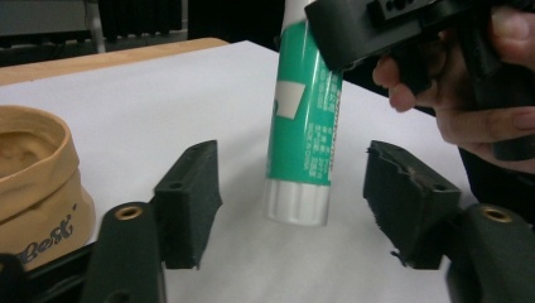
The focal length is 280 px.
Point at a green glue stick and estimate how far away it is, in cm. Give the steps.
Pixel: (309, 85)
Endpoints: (293, 223), (313, 38)
Span in pixels = √((313 − 293)² + (223 − 38)²) = 186 px
Actual span ≈ 6.6 cm
Distance = focal length × actual span ÷ span in pixels = 280 × 6.6 ÷ 186 = 9.9 cm
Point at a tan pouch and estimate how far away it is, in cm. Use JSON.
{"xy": [47, 210], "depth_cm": 13.5}
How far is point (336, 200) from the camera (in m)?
0.254
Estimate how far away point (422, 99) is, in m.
0.174
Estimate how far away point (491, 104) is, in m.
0.148
